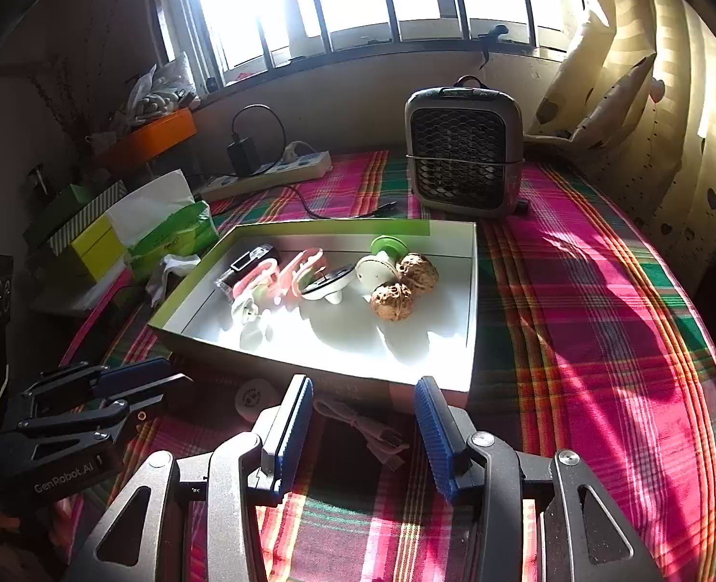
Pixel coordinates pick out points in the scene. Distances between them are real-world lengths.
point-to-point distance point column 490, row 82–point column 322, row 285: 54 centimetres
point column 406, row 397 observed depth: 14 centimetres
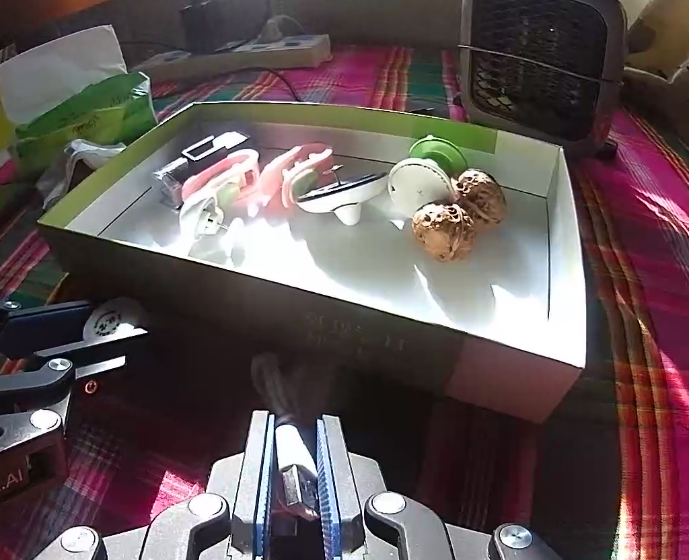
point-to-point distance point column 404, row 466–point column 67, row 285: 19 centimetres
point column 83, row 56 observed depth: 28 centimetres
